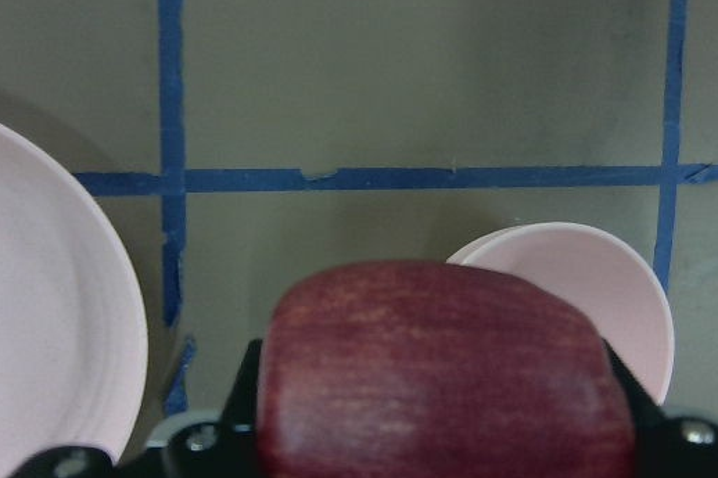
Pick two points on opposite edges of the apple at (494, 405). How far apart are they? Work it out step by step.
True size ≈ 6.8 cm
Edges: (258, 405), (627, 405)
Size in pixels = 627 − 258 = 369 px
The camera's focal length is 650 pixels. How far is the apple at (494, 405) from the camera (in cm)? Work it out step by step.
Distance = focal length × true size / size in pixels = 650 × 6.8 / 369 = 12.0 cm
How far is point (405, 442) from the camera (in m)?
0.11
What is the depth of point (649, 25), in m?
0.32
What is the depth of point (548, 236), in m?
0.28
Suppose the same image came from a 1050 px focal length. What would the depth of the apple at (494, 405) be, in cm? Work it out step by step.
Distance = focal length × true size / size in pixels = 1050 × 6.8 / 369 = 19.3 cm
